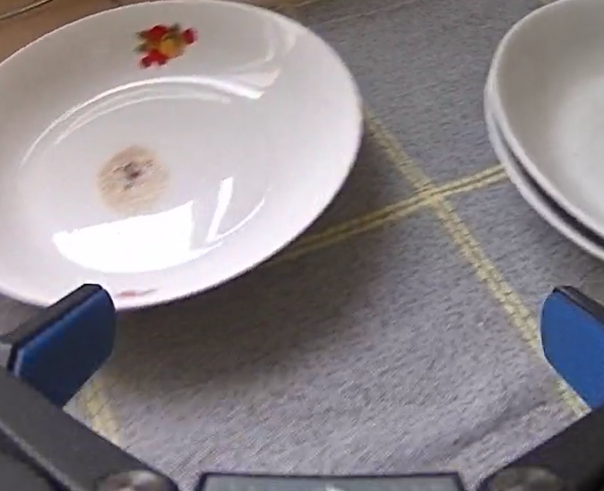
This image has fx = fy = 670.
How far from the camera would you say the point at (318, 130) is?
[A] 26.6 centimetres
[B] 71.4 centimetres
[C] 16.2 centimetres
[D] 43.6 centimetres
[A]
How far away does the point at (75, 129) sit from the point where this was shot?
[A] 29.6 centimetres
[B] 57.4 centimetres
[A]
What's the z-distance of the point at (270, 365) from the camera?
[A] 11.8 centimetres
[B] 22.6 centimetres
[B]
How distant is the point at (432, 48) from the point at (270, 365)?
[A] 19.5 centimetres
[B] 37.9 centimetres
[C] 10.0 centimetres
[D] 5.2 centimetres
[A]
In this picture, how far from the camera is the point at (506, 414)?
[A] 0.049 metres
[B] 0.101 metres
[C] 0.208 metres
[C]
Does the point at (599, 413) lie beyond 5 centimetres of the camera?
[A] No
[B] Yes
[B]
